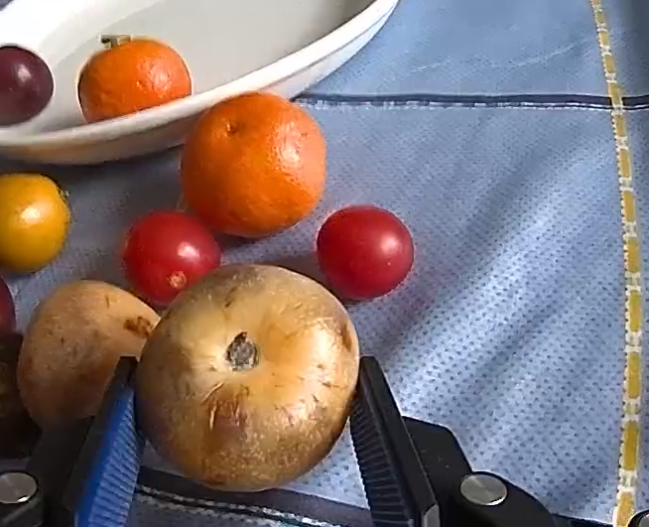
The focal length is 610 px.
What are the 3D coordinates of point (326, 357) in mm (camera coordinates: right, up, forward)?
(1, -17, 111)

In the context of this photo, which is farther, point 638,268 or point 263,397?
point 638,268

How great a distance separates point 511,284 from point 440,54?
0.426ft

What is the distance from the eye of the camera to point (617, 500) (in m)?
0.124

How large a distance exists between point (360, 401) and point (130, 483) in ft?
0.147

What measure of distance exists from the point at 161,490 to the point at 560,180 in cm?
15.6

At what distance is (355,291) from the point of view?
0.566 feet

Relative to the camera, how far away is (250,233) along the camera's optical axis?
19.2 cm

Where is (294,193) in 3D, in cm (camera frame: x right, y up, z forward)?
(-0.9, 2.1, 18.6)

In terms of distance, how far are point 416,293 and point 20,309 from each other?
140 mm

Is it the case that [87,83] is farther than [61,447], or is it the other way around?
[87,83]

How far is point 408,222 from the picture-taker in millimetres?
197

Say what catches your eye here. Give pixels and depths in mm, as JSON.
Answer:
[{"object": "russet-brown round fruit", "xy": [247, 375], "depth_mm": 106}]

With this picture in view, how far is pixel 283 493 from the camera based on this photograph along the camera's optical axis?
0.471 feet

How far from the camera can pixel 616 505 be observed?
124 millimetres

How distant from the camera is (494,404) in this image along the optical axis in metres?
0.150

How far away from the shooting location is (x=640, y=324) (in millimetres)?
154
